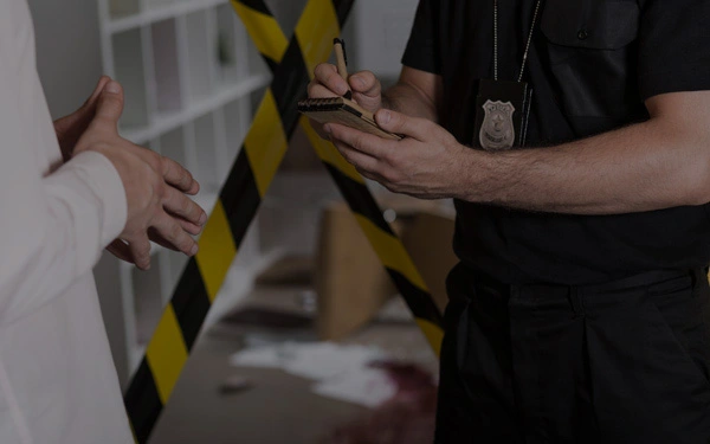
Q: Camera distance of the pen at [342, 63] (feet)?
A: 6.7 feet from the camera.
Q: Can you tell whether the silver badge at [497, 126] is broader than 0.3 feet?
A: no
Q: What's your best estimate of how long the silver badge at [497, 126] is (feet)?
A: Probably 0.2 feet.
Q: Taking depth into account, what's the distance between the pen at [342, 63] and the silver badge at [497, 126] (feet)?
A: 0.8 feet
